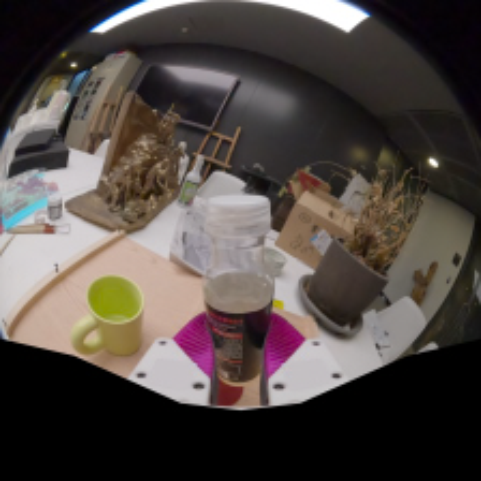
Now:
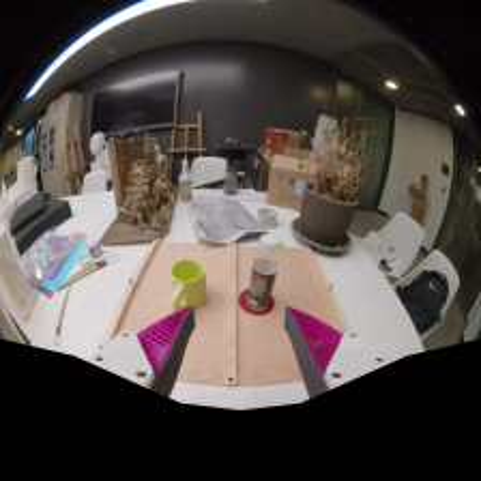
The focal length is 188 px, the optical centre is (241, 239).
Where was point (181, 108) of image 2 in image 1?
[223, 116]
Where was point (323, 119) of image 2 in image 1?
[358, 178]
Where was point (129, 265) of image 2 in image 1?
[74, 246]
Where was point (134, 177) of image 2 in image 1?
[135, 148]
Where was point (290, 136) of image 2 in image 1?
[320, 185]
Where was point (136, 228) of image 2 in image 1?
[105, 207]
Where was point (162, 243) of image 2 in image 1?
[124, 239]
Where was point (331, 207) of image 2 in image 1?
[364, 274]
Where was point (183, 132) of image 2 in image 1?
[216, 141]
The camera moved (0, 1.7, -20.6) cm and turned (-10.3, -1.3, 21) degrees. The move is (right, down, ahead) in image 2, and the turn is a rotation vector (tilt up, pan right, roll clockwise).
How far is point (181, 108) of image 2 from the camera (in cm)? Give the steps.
Same point in image 1: (223, 116)
Lens distortion: too large to triangulate
Depth ≈ 193.7 cm
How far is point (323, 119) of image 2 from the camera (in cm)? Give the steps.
Same point in image 1: (358, 178)
Lens distortion: too large to triangulate
Depth ≈ 179.8 cm
